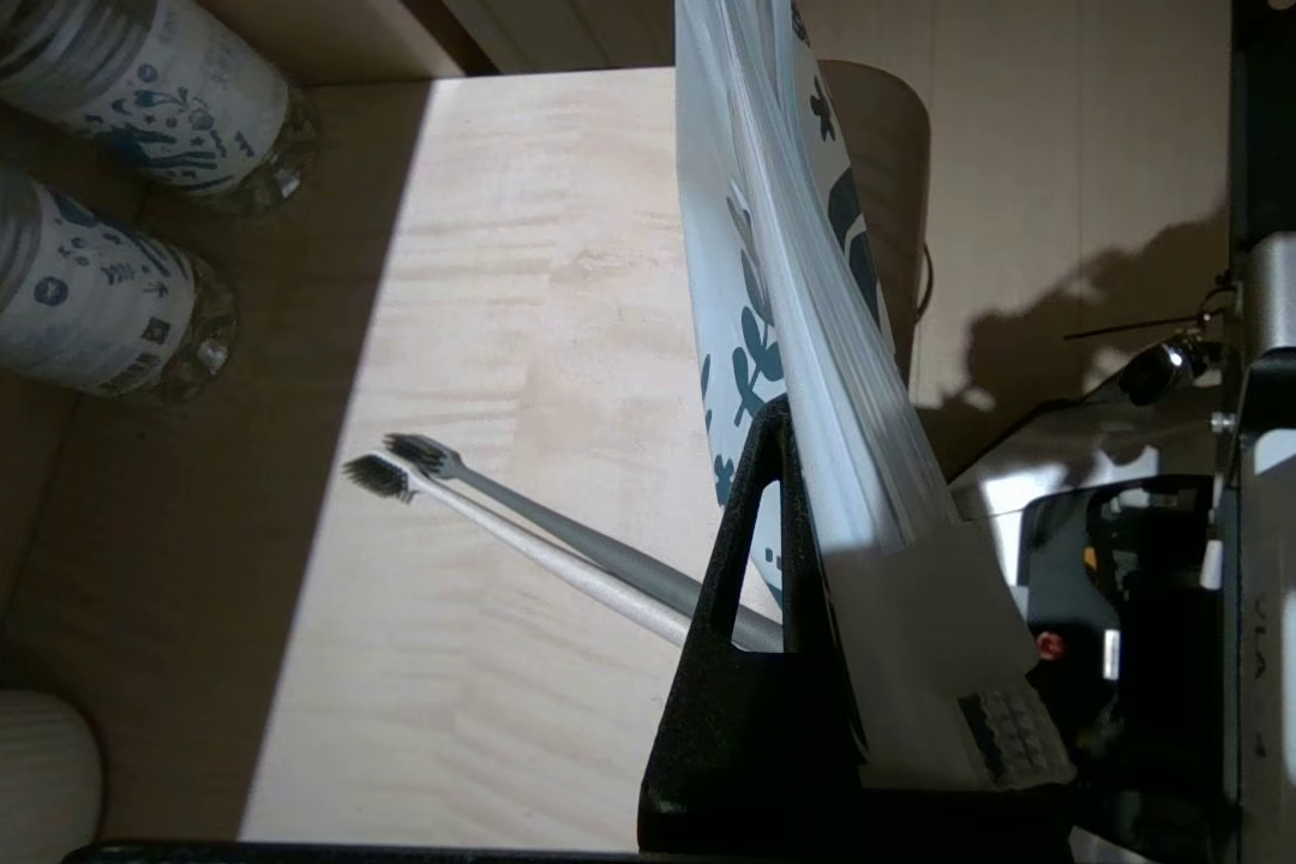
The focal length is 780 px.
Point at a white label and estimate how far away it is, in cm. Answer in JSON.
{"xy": [87, 331], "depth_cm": 28.1}
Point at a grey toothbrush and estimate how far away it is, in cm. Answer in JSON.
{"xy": [423, 451], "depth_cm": 29.2}
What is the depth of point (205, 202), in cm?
33.5
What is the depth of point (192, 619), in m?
0.310
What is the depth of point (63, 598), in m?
0.330
